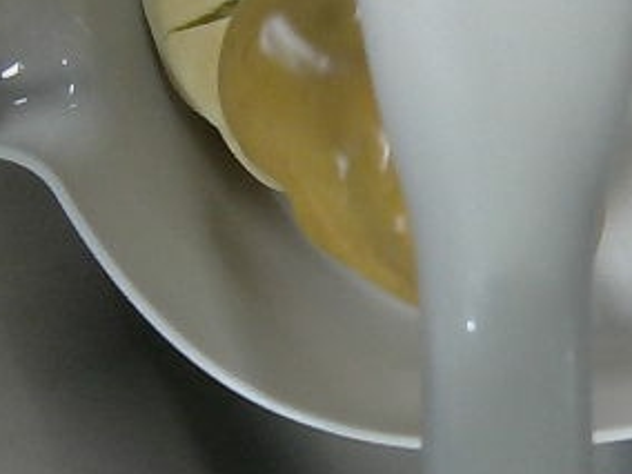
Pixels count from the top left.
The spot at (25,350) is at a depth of 13 inches.
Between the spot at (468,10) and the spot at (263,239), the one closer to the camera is the spot at (468,10).
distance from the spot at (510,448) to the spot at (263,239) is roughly 6 inches
